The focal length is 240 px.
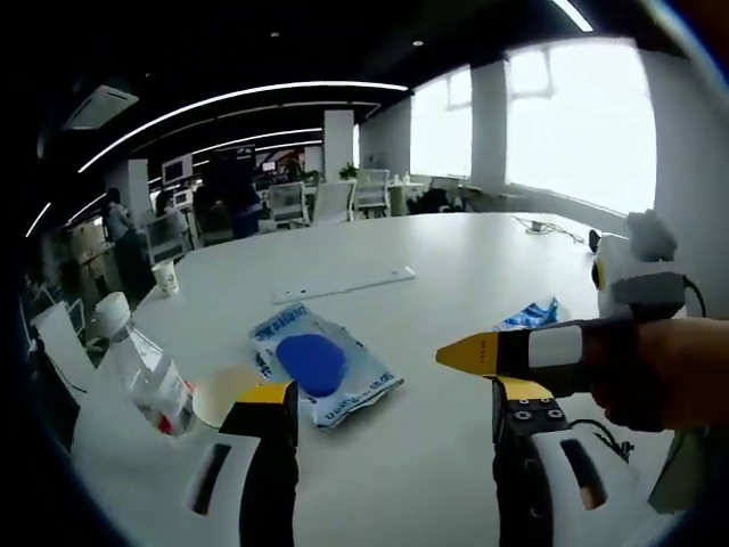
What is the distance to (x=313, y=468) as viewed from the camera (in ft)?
0.53

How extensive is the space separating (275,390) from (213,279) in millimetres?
591

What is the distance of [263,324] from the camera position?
1.052 ft

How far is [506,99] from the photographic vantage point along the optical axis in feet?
6.38

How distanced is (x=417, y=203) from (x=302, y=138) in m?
4.15

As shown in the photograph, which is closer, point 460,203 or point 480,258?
point 480,258

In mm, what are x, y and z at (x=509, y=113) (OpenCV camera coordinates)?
(1407, -1913, 2000)

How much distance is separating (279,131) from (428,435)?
6.21 meters

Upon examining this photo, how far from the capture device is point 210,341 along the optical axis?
1.013 feet

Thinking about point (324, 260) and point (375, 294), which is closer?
point (375, 294)

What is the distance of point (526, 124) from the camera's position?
6.130 feet

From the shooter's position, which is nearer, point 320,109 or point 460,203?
point 460,203

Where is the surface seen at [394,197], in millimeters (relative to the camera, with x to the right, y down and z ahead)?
(109, -1145, 3201)

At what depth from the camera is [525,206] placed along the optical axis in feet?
6.71

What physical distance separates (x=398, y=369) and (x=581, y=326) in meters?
0.22

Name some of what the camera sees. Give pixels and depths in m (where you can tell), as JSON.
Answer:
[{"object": "clear plastic water bottle", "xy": [141, 376]}, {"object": "white counter", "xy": [456, 262], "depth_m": 0.581}]

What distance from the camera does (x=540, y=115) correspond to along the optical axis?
166.1 centimetres

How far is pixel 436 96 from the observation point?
3080 millimetres
